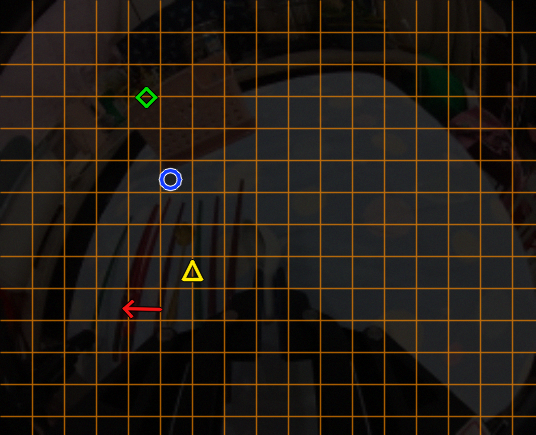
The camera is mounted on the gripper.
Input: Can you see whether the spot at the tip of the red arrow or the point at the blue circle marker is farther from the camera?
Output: the point at the blue circle marker
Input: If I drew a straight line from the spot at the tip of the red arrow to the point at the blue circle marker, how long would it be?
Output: 21.9 cm
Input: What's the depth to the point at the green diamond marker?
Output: 22.7 cm
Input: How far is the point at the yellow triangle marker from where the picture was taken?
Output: 20.3 cm
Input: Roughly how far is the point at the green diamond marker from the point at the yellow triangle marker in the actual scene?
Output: 26.1 cm
